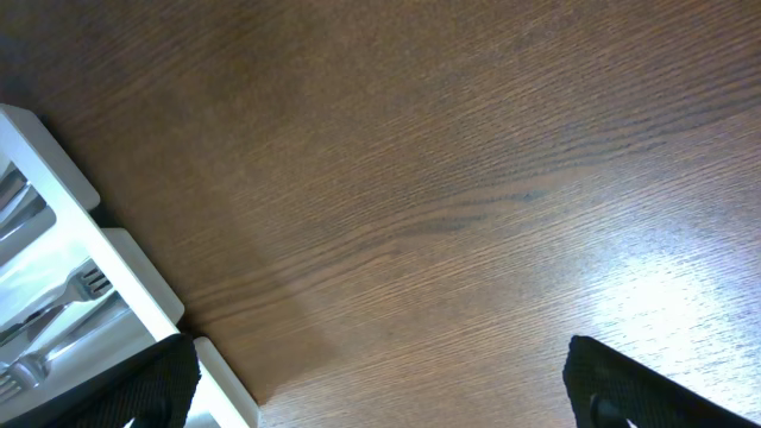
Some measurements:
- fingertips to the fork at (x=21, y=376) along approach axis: 170 mm
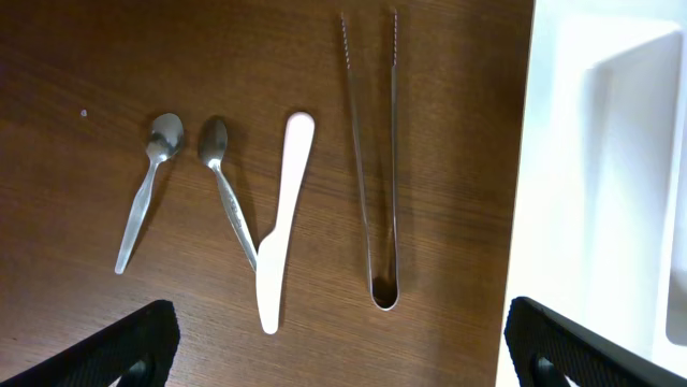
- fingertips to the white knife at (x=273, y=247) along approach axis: 159 mm
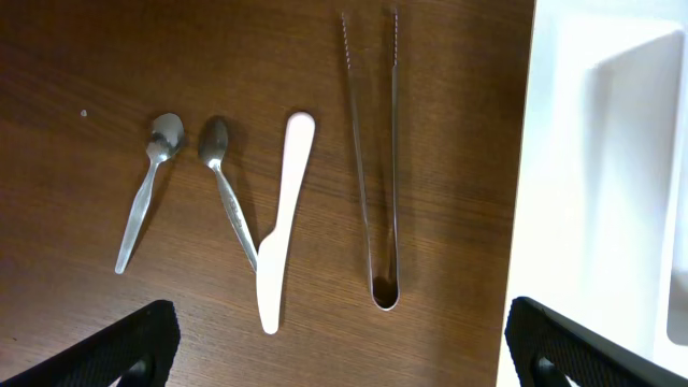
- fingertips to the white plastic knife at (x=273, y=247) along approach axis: 159 mm
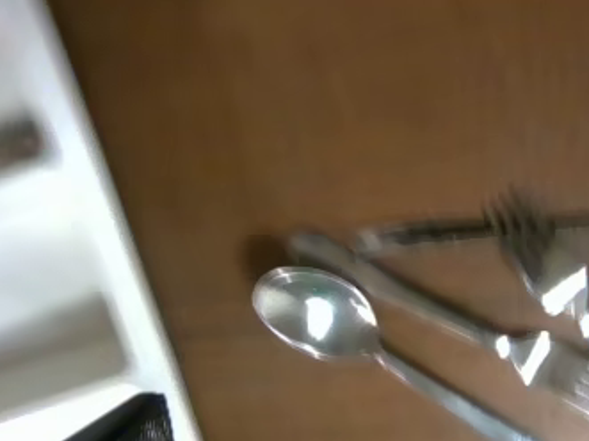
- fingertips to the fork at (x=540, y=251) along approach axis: 184 mm
